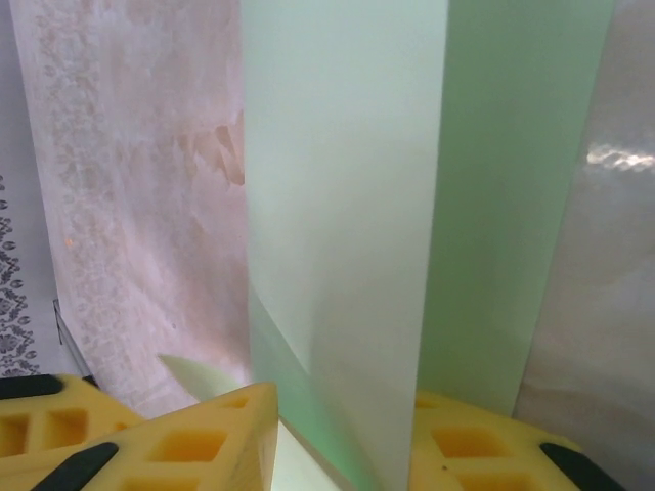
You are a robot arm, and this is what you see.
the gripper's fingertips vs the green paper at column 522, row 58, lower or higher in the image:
lower
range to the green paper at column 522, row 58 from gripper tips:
8 cm
